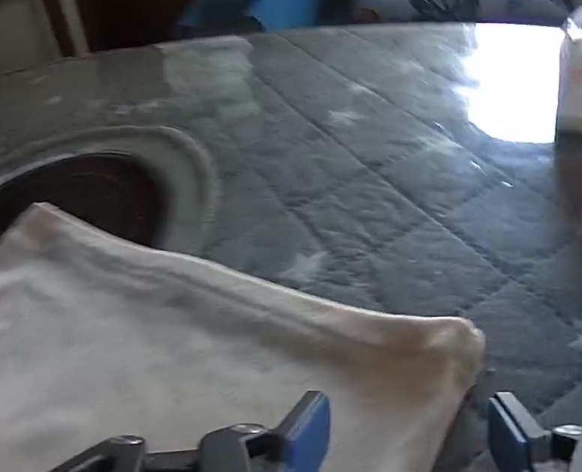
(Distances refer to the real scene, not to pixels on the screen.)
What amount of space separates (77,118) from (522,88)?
1.209 feet

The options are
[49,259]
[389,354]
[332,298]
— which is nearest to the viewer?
[389,354]

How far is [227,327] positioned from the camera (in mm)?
226

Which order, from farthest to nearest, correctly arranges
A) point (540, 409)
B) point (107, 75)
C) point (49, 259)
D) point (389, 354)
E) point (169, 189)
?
point (107, 75) → point (169, 189) → point (49, 259) → point (389, 354) → point (540, 409)

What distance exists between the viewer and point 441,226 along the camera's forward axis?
0.837 ft

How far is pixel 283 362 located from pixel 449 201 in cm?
12.3

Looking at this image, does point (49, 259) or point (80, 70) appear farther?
point (80, 70)

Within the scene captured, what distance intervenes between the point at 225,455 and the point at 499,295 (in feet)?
0.524

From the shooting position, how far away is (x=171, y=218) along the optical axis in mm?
309

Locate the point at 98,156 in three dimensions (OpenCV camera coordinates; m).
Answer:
(-0.146, -0.060, 0.399)

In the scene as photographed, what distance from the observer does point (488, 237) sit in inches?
9.51

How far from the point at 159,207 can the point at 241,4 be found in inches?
39.88

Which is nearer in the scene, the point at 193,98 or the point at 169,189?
the point at 169,189

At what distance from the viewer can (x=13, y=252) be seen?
12.50 inches

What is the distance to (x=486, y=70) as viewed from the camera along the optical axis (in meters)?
0.380

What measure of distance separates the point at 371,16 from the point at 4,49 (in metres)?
1.805

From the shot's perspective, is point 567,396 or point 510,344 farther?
point 510,344

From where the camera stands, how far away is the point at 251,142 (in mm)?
357

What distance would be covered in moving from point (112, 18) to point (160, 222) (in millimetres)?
2452

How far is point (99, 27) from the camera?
7.712 feet

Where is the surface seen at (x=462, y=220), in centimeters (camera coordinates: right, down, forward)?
(8.1, -0.8, 25.6)

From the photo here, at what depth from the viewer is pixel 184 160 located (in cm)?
35.7

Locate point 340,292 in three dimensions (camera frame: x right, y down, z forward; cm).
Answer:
(2.1, 2.4, 23.5)
